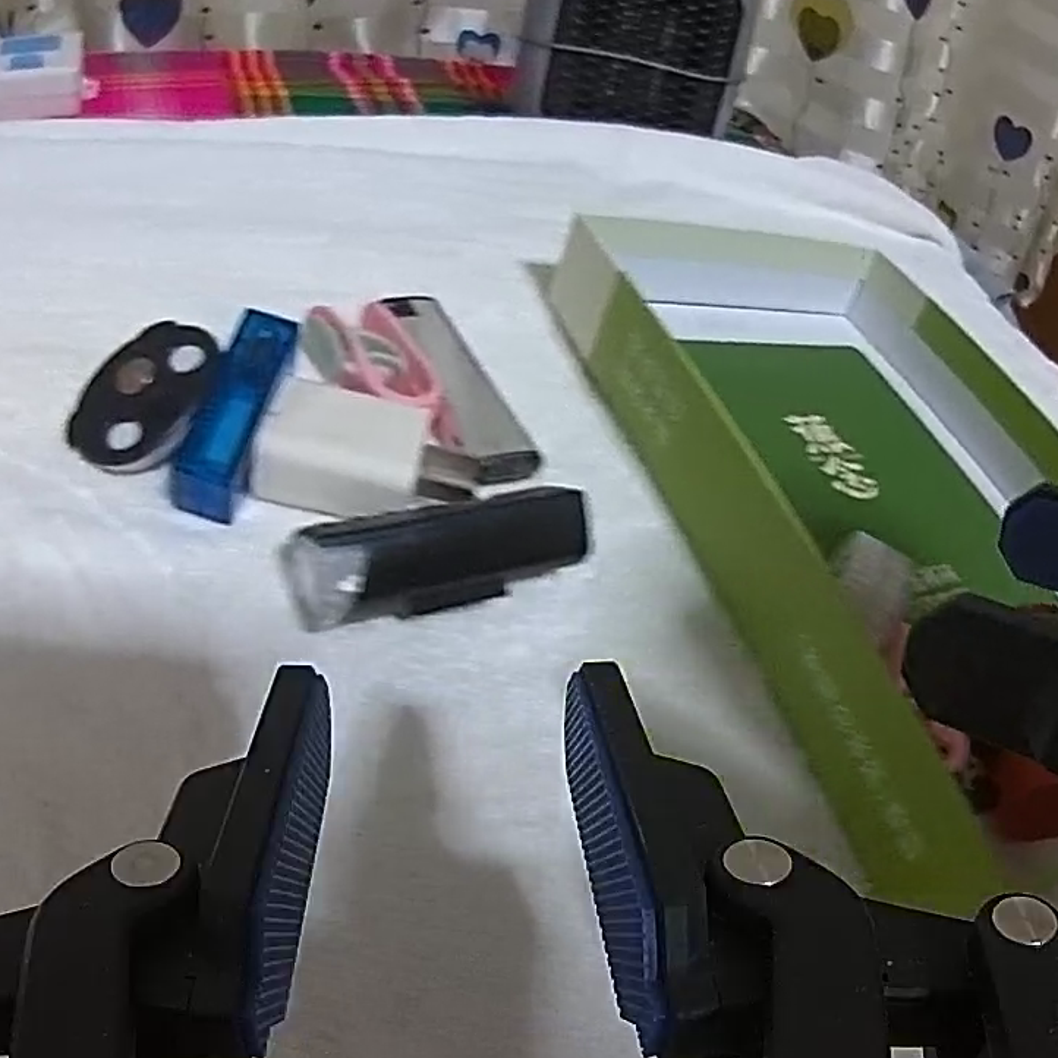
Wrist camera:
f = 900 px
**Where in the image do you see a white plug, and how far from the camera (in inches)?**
<333, 446>, 8.4 inches

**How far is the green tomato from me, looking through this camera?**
green tomato not found

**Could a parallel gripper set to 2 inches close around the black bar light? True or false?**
true

